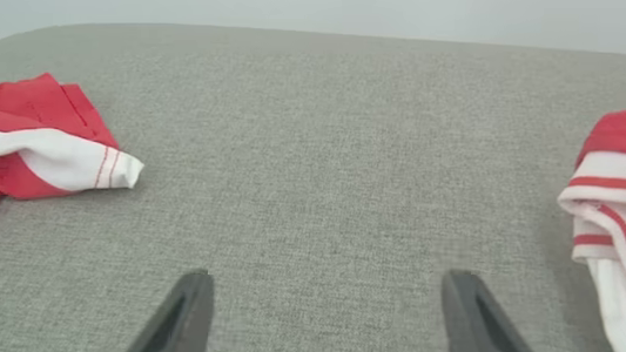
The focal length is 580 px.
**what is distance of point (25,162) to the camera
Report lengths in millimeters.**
Estimated at 246 millimeters.

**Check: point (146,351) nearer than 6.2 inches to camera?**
yes

